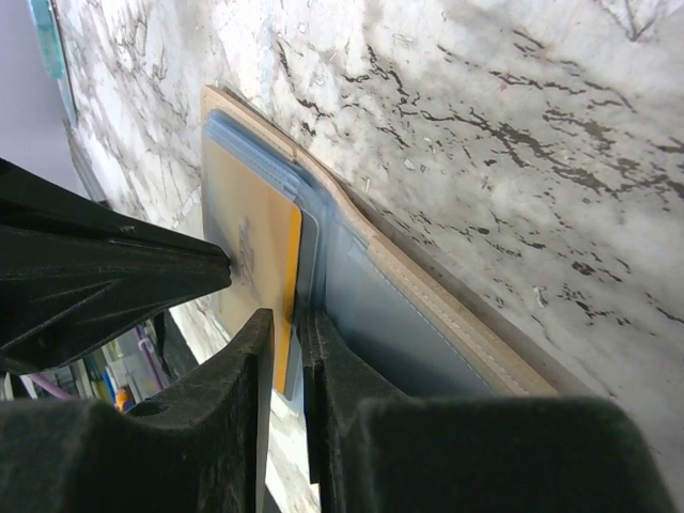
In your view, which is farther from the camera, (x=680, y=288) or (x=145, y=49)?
(x=145, y=49)

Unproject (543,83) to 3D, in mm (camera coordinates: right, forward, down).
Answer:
(31, 74, -27)

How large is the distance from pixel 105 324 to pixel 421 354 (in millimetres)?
120

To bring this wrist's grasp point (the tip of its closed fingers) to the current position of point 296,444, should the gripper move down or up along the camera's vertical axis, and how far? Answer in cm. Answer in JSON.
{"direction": "down", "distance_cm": 6.7}

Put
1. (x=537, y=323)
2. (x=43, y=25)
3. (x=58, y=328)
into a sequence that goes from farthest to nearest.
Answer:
1. (x=43, y=25)
2. (x=58, y=328)
3. (x=537, y=323)

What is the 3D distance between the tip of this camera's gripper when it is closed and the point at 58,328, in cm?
9.0

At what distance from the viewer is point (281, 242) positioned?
0.463 ft

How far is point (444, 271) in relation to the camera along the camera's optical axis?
0.102m

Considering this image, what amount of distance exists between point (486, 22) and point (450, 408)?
68 mm

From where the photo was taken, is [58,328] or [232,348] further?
[58,328]

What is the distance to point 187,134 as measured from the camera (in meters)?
0.214

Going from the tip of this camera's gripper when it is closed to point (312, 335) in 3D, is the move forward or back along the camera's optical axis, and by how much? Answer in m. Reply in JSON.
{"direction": "back", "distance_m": 0.029}

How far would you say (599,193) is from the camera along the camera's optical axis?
0.072 metres

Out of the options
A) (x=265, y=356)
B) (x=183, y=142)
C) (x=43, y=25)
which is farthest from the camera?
(x=43, y=25)

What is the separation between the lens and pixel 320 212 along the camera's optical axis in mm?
127

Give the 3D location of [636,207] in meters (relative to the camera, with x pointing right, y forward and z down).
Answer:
(0.041, 0.068, -0.007)

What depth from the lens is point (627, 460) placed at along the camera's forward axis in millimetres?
33

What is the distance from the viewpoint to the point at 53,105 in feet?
1.942

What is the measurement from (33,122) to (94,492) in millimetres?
712

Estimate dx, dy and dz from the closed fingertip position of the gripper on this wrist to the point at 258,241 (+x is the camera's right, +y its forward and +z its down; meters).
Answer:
(-0.011, 0.005, -0.024)

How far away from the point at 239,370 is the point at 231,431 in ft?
0.089

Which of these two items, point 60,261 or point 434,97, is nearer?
point 434,97

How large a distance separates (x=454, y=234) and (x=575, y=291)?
0.026 metres

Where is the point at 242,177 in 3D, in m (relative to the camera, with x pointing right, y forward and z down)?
(-0.033, 0.152, -0.026)

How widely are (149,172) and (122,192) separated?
0.129 meters

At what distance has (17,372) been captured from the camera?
0.520 ft

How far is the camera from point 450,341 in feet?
0.338
